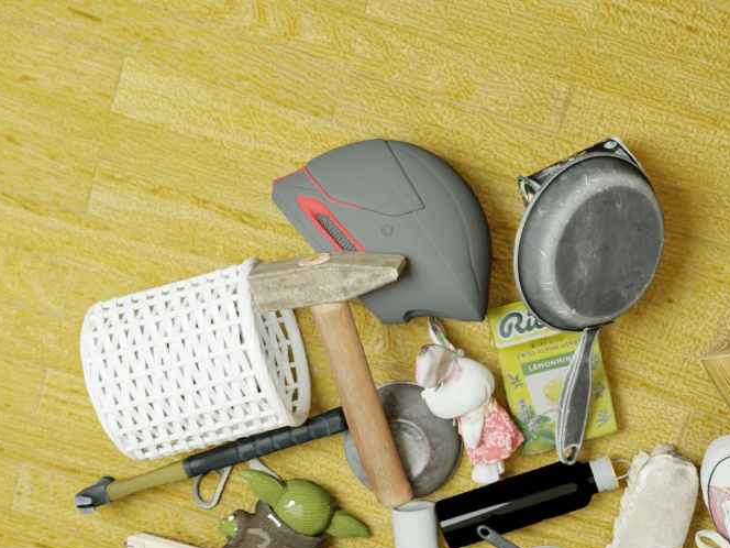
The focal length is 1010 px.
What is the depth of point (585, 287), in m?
1.039
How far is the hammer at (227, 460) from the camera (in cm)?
116.1
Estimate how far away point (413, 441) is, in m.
1.143
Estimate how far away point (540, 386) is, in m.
1.145
